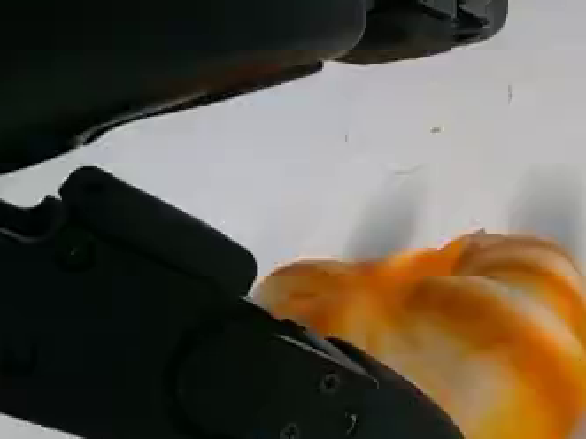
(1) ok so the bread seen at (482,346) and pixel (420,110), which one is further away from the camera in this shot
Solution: pixel (420,110)
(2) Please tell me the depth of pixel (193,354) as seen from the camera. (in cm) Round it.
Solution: 9 cm
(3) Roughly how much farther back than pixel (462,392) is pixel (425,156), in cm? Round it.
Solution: 15 cm
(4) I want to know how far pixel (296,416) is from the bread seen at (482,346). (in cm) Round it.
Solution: 7 cm
